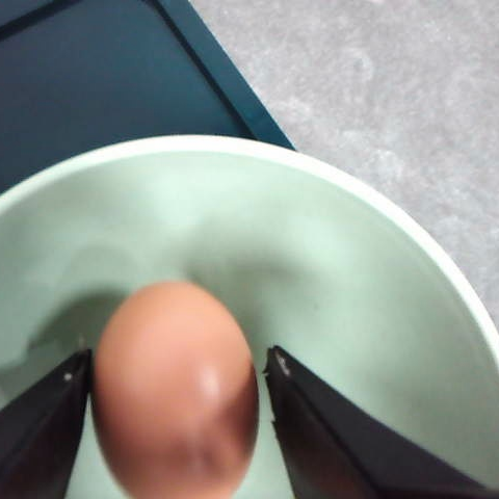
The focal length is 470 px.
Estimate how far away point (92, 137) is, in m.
0.16
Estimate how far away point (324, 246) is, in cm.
12.1
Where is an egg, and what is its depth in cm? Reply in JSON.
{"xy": [176, 392], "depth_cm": 9.9}
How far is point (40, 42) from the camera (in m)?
0.17
